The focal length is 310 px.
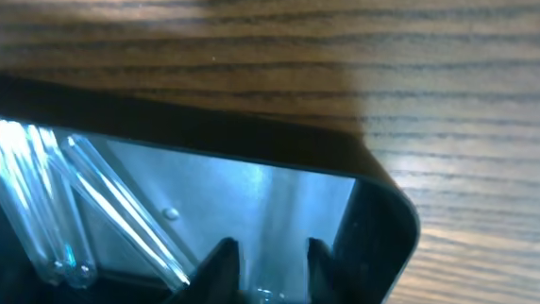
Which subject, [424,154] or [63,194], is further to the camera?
[63,194]

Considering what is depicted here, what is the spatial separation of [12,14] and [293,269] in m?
0.156

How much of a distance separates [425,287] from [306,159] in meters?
0.126

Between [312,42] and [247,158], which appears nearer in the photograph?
[247,158]

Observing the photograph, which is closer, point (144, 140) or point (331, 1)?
point (144, 140)

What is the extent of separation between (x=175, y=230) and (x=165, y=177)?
0.032m

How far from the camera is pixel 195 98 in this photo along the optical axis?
0.388 feet

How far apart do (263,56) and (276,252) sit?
0.093 m

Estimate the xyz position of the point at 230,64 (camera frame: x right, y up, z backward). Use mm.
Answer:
(-14, 31, -111)

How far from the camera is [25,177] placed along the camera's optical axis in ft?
0.465

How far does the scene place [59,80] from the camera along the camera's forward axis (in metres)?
0.120

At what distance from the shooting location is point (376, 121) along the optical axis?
117 mm

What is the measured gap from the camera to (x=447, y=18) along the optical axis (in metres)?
0.100

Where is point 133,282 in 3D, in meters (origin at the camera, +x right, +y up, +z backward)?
(-0.076, -0.073, -0.170)

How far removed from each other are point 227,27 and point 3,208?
0.137 meters

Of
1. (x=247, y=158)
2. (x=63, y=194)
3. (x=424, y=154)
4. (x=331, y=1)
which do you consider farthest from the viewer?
(x=63, y=194)

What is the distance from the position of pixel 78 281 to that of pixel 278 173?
13.1cm

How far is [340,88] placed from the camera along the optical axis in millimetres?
112

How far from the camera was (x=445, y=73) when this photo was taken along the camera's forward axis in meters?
0.108

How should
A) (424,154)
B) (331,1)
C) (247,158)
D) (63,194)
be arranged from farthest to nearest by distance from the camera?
(63,194) → (424,154) → (331,1) → (247,158)

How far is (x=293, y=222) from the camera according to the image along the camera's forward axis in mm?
141

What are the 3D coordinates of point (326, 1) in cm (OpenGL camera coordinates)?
(1.8, 4.8, -9.9)

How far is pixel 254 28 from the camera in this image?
0.343 ft
